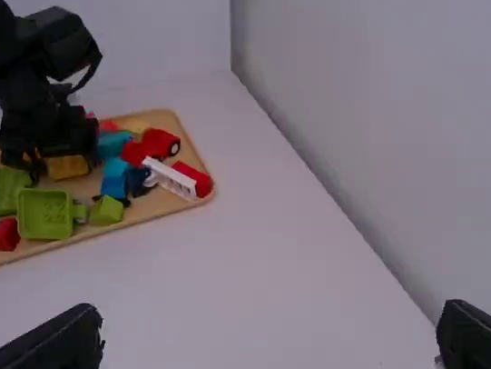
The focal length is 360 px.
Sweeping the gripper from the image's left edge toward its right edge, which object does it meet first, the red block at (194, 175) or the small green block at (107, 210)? The small green block.
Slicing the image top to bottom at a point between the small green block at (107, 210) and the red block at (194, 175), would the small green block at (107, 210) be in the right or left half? Left.
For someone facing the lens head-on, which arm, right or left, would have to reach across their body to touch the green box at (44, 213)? Left.
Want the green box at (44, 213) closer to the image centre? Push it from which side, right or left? Left.
